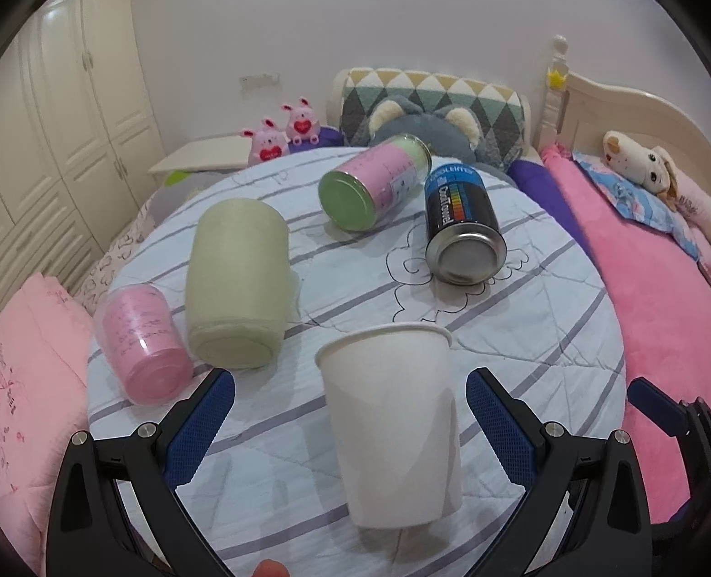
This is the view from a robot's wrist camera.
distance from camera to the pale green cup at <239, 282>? The camera depth at the pale green cup at <239, 282> is 6.0 in.
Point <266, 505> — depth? Point <266, 505> lies at roughly 4.6 in from the camera.
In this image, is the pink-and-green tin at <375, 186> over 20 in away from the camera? No.
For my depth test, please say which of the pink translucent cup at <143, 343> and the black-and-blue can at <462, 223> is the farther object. Of the pink translucent cup at <143, 343> and the black-and-blue can at <462, 223>, the one sitting further away is the black-and-blue can.
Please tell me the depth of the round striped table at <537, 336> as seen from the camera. The distance between the lens and the round striped table at <537, 336> is 7.2 in.
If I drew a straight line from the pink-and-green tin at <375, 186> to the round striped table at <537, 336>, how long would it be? Straight-line distance, the pink-and-green tin at <375, 186> to the round striped table at <537, 336>: 7.2 in.
